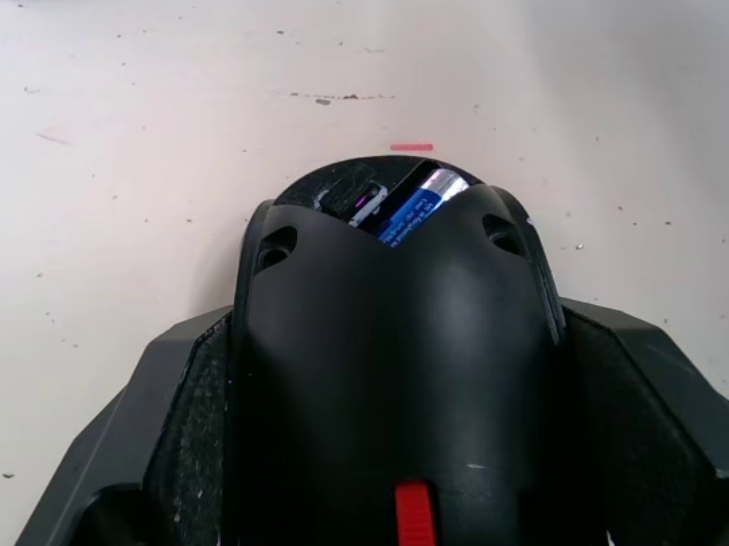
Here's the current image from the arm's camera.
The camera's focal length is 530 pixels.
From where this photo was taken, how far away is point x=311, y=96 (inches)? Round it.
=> ~6 inches.
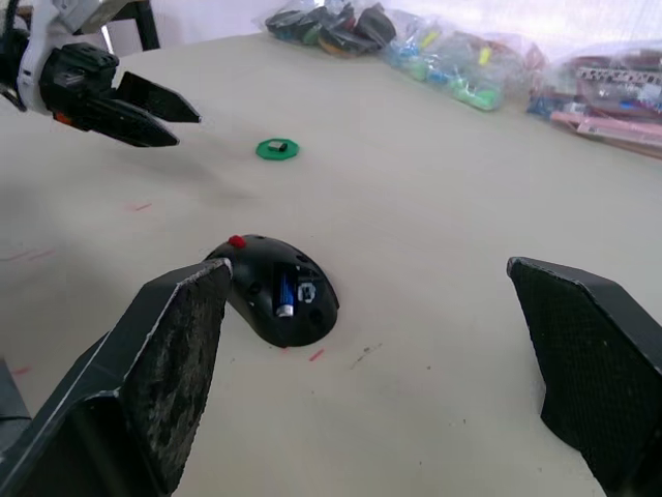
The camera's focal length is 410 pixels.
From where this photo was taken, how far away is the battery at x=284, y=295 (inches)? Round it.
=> ~10 inches.
